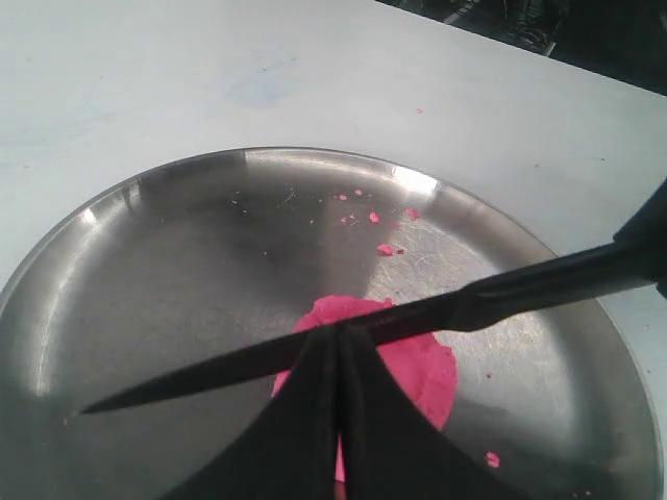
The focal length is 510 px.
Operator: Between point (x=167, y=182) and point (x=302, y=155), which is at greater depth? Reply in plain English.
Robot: My answer is point (x=302, y=155).
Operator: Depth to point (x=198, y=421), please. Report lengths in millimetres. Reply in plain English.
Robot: About 184 millimetres.
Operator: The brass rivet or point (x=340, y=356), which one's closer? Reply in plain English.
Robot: I'd need a view that shows the brass rivet, and this one doesn't.
